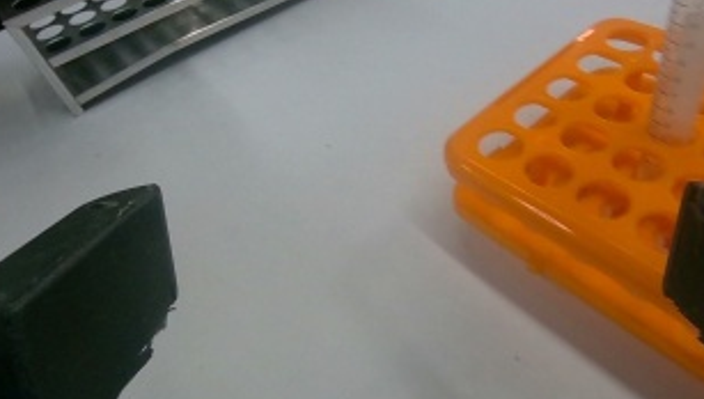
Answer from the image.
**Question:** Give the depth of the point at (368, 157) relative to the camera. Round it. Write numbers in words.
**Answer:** twenty-seven centimetres

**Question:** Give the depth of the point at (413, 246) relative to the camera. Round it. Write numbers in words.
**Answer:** twenty-three centimetres

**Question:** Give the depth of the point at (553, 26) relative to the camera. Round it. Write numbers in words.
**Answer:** thirty-two centimetres

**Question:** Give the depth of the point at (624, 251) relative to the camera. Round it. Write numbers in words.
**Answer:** fifteen centimetres

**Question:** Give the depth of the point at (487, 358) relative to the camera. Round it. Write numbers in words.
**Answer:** nineteen centimetres

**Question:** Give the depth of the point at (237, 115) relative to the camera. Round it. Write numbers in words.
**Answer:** thirty-two centimetres

